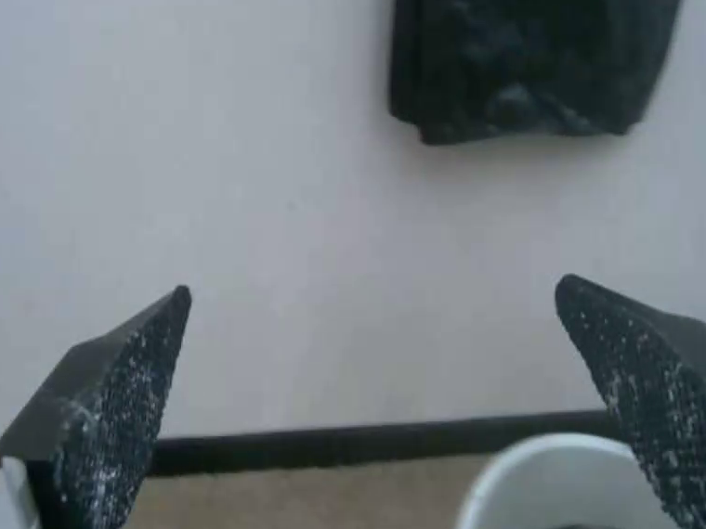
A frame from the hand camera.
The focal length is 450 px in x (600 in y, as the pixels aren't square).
1. Estimate, in the real 3D scene, the distance from pixel 309,162 to pixel 438,236.
7.2 in
2. For this image, determine the depth of pixel 309,162.
20.1 in
3. Not the pixel distance, the real one: how far is pixel 499,272 from pixel 219,165?
14.7 in
4. What's the distance from my viewpoint to pixel 438,236?
22.8 in
